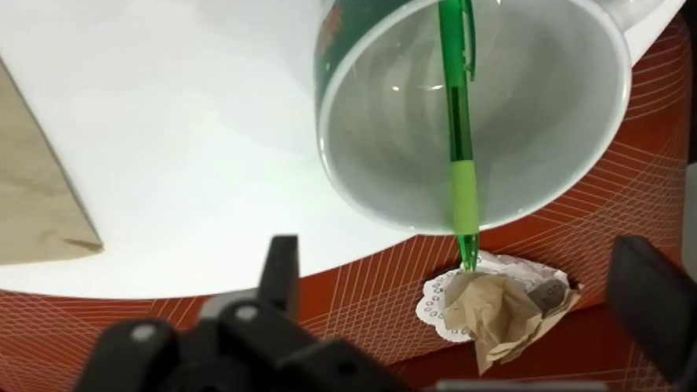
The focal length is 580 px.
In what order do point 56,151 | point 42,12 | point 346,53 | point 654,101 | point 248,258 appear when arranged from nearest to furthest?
point 346,53 → point 42,12 → point 56,151 → point 248,258 → point 654,101

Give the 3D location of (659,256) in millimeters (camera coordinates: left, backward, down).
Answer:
(-76, -141, 15)

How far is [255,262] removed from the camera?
16.17 inches

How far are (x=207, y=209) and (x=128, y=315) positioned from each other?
2.231 feet

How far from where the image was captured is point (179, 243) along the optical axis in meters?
0.384

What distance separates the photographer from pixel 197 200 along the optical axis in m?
0.357

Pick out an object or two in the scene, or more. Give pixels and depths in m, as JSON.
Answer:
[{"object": "round white mug cup", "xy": [544, 104], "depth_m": 0.271}]

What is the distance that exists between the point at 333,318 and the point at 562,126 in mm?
800

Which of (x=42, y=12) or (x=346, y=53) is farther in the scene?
(x=42, y=12)

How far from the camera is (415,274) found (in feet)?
3.100

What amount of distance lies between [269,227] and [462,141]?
0.568ft

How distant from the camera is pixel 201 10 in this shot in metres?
0.271

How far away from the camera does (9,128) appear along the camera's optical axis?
0.306 meters

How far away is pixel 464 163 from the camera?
0.253 meters

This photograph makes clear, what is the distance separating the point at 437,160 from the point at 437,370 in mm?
865

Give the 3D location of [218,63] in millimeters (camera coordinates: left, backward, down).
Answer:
(66, -291, -67)

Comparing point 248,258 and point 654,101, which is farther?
point 654,101

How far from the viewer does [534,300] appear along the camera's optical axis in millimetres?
995
